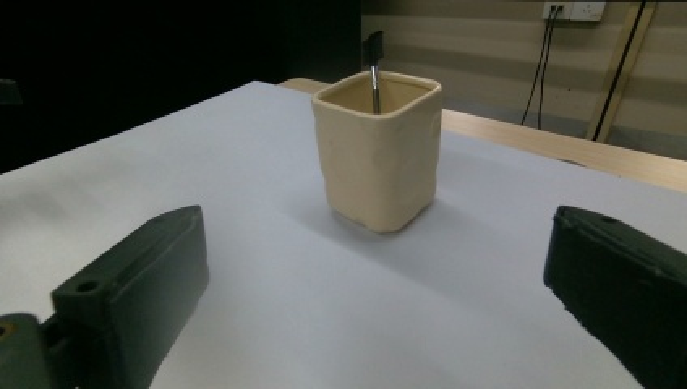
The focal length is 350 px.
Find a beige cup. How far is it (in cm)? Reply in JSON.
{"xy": [378, 149], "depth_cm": 24.2}
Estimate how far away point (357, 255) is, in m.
0.280
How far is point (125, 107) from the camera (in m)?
0.921
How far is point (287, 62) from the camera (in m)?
1.214
